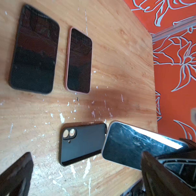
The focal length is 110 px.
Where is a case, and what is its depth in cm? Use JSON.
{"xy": [82, 144], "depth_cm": 26.7}
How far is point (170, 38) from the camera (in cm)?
70.5
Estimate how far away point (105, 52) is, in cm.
36.7
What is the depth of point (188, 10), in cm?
57.3
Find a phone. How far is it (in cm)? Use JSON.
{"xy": [135, 144], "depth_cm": 19.8}
